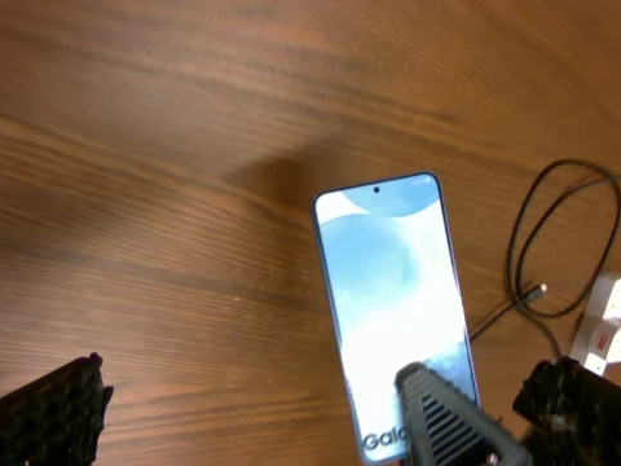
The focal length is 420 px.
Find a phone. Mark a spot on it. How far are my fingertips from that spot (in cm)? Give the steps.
Where the fingertips would meet: at (305, 382), depth ≈ 9.5 cm
Phone: at (382, 231), depth ≈ 23.7 cm
Ahead = object depth - fingertip depth = 23.7 - 9.5 = 14.2 cm
Right of the fingertips ≈ 4.1 cm
Down from the fingertips ≈ -3.5 cm
Total distance = √(ahead² + right² + down²) = √(14.2² + 4.1² + (-3.5)²) = 15.2 cm
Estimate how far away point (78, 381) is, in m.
0.080
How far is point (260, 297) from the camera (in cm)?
34.3
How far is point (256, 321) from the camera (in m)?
0.348
